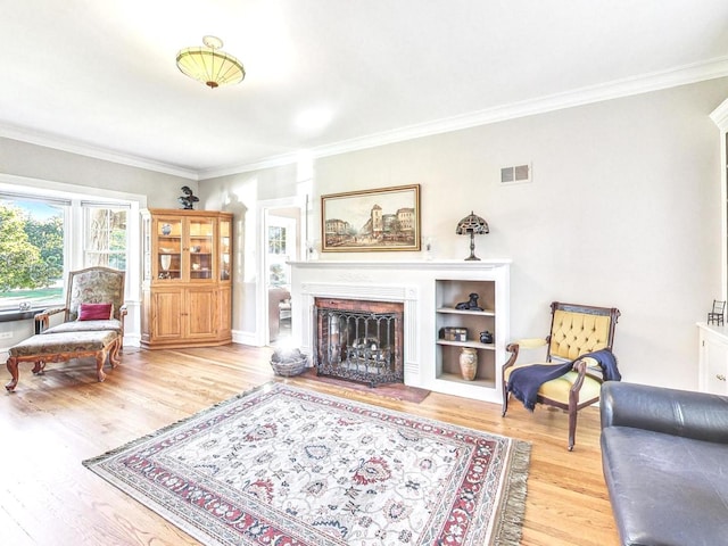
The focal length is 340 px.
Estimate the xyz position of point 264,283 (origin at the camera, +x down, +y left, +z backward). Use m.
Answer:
(0.16, 1.52, -5.18)

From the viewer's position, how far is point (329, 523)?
169cm

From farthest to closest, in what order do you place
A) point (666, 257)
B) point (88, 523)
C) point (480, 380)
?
point (480, 380) → point (666, 257) → point (88, 523)

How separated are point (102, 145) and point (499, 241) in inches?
202

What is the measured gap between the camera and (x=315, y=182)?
14.9 ft

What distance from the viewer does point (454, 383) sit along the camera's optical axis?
3359 mm

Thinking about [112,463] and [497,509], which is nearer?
[497,509]

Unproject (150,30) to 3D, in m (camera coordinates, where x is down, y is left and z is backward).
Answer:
(-1.59, 1.39, -2.22)

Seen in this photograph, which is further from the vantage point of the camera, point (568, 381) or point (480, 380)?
point (480, 380)

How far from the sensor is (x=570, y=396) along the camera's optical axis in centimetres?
237

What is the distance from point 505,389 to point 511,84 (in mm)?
2580

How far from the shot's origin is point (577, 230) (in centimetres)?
308

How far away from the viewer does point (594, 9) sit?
6.73 ft

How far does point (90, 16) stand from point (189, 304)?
3767mm

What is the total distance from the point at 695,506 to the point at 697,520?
82mm

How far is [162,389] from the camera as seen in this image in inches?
135

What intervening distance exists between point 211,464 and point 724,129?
14.2 feet

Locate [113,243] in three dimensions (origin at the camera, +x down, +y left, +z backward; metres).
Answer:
(-0.44, 3.83, -5.20)

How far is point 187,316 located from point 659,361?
5.58 metres

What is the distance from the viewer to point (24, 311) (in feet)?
14.3

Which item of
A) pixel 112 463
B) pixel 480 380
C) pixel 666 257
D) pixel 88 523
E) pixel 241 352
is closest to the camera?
pixel 88 523

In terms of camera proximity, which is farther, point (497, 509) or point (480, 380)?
point (480, 380)

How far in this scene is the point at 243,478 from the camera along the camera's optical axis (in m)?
2.04
